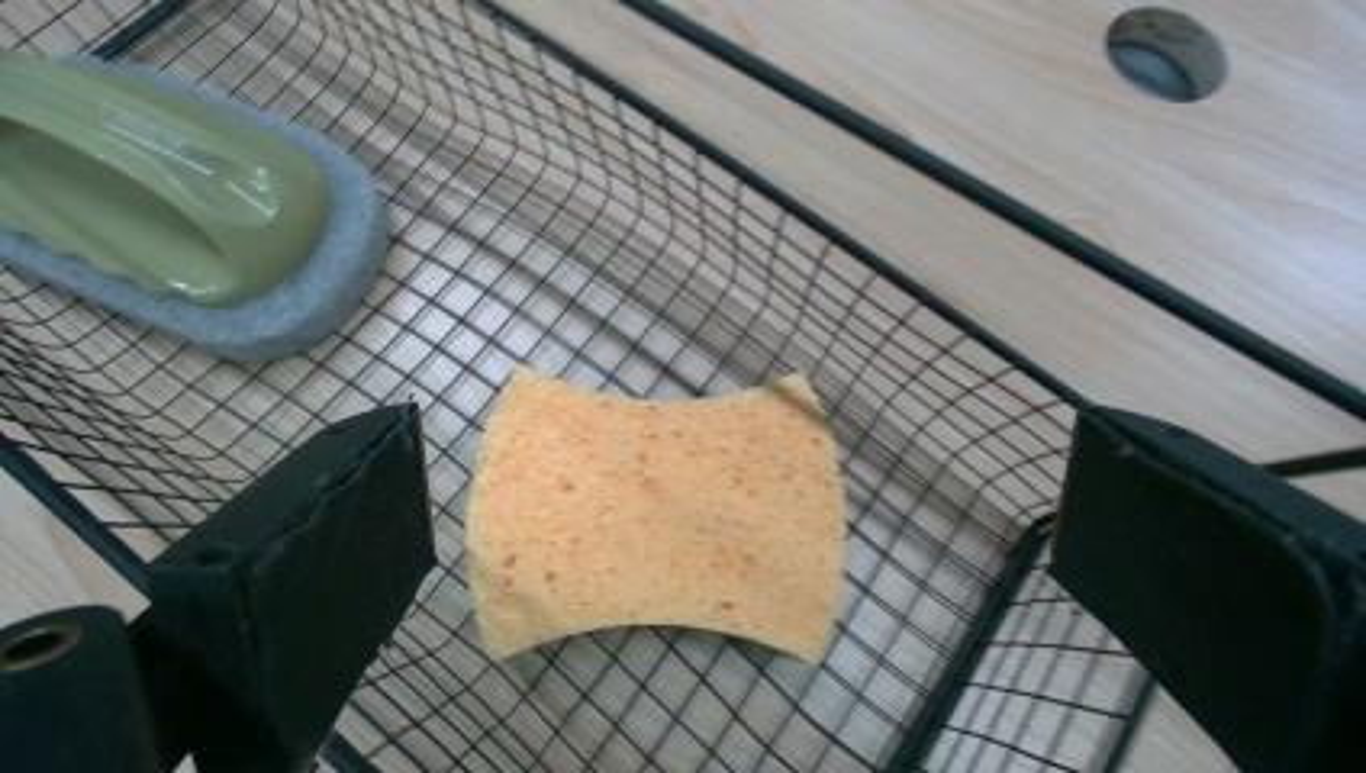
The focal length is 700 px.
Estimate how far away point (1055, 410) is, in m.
0.229
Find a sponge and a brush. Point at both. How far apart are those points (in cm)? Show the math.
Sponge: pixel (658, 520), depth ≈ 18.8 cm
Brush: pixel (175, 194), depth ≈ 19.2 cm
Offset in the image plane ≈ 16.1 cm
Depth offset = 19.2 - 18.8 = 0.4 cm
Distance = sqrt(offset in the image plane^2 + depth offset^2) = sqrt(16.1^2 + 0.4^2) = 16.1 cm
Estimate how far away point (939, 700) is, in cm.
19.7
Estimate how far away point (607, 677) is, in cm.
19.7
